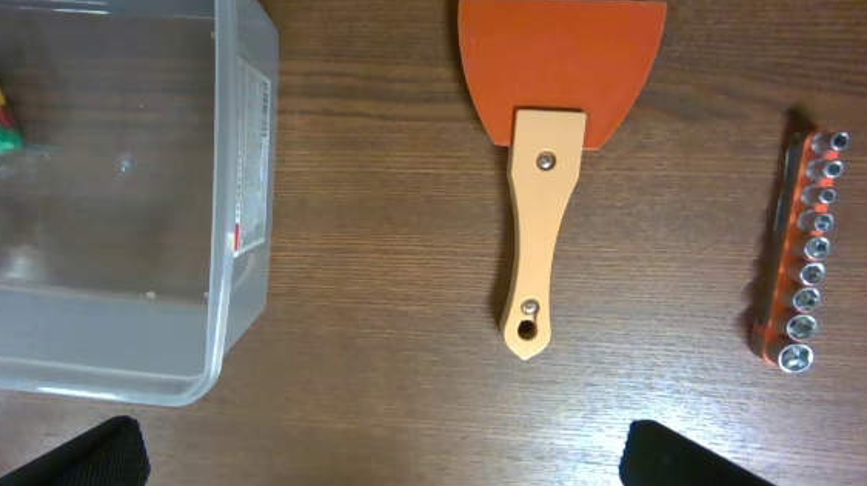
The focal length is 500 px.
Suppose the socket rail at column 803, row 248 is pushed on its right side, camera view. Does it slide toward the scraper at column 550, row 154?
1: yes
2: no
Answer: 1: yes
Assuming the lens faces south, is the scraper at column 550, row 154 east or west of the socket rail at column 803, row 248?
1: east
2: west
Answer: 1: east
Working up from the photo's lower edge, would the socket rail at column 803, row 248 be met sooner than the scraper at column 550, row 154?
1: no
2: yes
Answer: 2: yes
